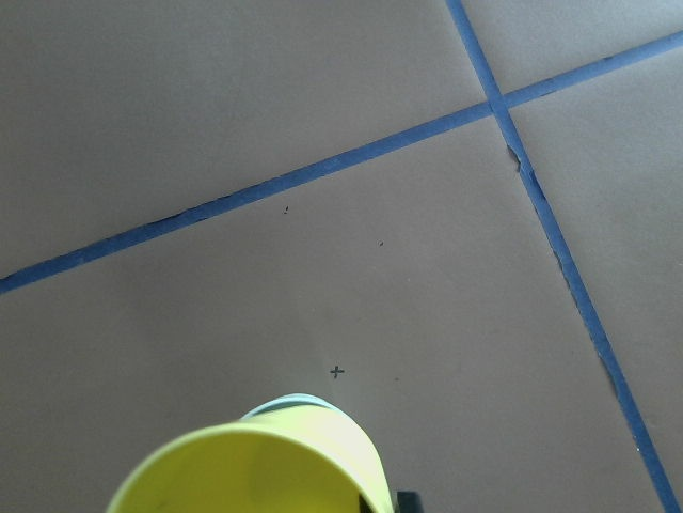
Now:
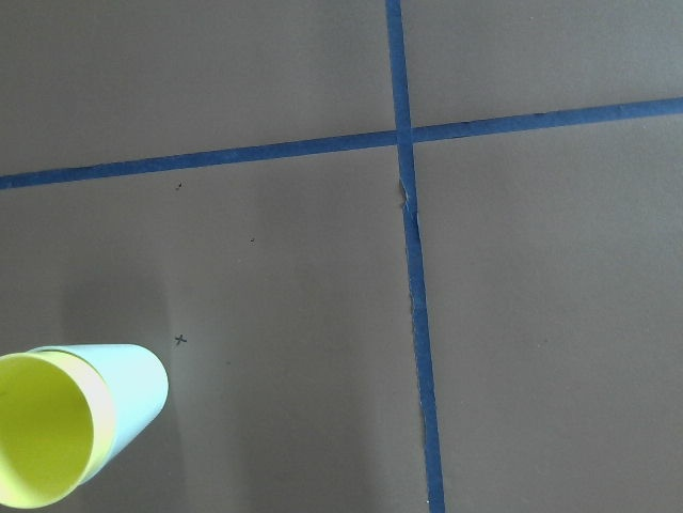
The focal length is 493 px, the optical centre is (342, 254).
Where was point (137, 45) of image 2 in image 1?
[195, 75]
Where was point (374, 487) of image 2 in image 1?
[584, 456]
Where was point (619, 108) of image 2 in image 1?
[670, 38]
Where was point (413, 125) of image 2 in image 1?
[502, 92]
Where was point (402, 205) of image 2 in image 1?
[518, 169]
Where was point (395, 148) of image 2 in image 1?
[493, 117]
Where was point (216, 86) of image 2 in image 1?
[295, 98]
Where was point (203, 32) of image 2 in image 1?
[265, 48]
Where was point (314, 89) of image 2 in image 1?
[397, 79]
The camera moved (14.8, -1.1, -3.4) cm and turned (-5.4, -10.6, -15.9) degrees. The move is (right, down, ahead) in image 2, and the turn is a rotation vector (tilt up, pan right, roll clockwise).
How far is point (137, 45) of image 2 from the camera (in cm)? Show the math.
In image 1: (195, 75)
Lens distortion: small
Corrected for the turn = (195, 75) rotated by (5.4, 10.6, 15.9) degrees = (346, 5)
Parallax in x = 346 - 137 = 209 px
Pixels from centre = 346 - 342 = 4 px
Depth = (focal length * move right - pixels from centre * move ahead) / parallax = (493 * 14.8 - 4 * (-3.4)) / 209 = (7296.4 - (-13.6)) / 209 = 7310 / 209 = 35.0 cm
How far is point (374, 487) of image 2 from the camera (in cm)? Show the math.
In image 1: (584, 456)
Lens distortion: small
Corrected for the turn = (584, 456) rotated by (5.4, 10.6, 15.9) degrees = (629, 496)
Parallax in x = 629 - 374 = 255 px
Pixels from centre = 629 - 342 = 287 px
Depth = (focal length * move right - pixels from centre * move ahead) / parallax = (493 * 14.8 - 287 * (-3.4)) / 255 = (7296.4 - (-975.8)) / 255 = 8272.2 / 255 = 32.4 cm
